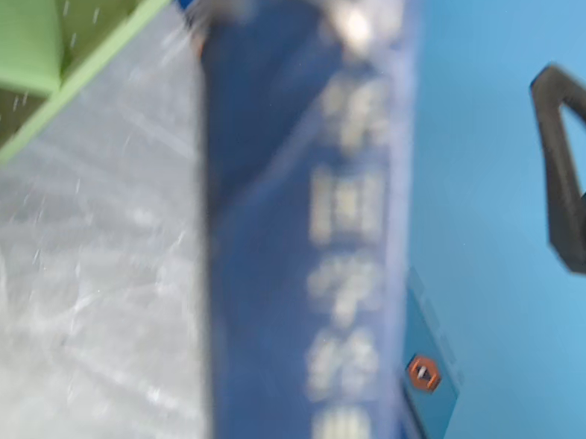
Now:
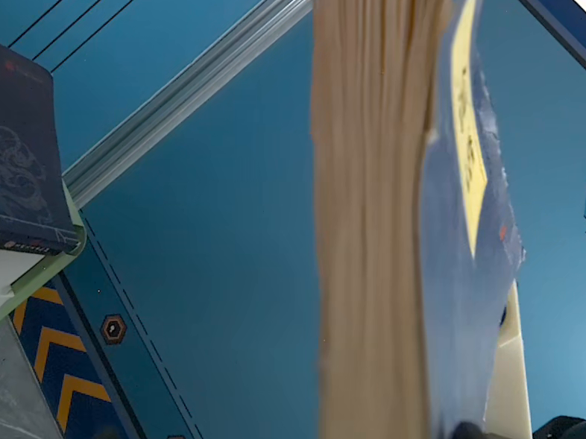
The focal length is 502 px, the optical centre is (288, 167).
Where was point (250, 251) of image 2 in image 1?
[466, 22]
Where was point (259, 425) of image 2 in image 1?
[452, 215]
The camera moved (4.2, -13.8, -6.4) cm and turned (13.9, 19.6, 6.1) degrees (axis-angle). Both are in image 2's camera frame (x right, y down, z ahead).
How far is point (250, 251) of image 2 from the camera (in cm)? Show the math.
Match in image 1: (466, 22)
Lens distortion: small, but non-square pixels can throw off triangulation
Depth ~ 76.1 cm
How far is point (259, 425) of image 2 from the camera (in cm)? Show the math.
Match in image 1: (452, 215)
Lens distortion: small, but non-square pixels can throw off triangulation
Depth ~ 71.3 cm
